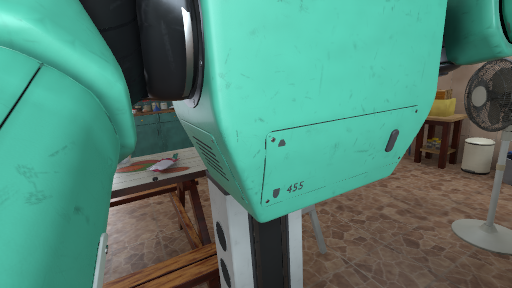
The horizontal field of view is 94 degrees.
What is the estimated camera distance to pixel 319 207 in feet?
7.31

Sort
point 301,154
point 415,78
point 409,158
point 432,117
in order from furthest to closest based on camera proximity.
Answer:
point 409,158 → point 432,117 → point 415,78 → point 301,154

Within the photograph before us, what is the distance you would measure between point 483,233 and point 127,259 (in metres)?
2.51

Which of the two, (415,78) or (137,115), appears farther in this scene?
(137,115)

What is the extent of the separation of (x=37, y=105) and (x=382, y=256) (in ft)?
6.24

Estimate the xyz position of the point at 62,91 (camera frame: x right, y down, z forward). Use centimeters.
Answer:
(-7.8, -2.1, 9.7)

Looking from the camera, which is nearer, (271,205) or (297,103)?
(297,103)

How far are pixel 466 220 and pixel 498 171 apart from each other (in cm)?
49.7

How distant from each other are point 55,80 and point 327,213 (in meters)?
2.24

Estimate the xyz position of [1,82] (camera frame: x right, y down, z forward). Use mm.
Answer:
(-86, -21, 81)

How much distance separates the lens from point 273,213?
0.858 feet

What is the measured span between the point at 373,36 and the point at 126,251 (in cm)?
211.7

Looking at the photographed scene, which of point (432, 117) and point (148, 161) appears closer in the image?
point (148, 161)

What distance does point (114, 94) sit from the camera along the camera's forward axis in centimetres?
12.2

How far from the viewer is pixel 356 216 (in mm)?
2044

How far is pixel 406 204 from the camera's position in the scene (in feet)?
7.13

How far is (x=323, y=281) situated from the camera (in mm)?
1414

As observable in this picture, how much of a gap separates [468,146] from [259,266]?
10.641 feet

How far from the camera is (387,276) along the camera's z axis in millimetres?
1417

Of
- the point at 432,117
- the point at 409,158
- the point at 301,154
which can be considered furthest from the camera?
the point at 409,158

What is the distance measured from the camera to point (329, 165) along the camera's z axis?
10.54 inches

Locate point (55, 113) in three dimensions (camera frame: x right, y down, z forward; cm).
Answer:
(-7.5, -1.1, 8.9)

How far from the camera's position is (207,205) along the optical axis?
2415mm
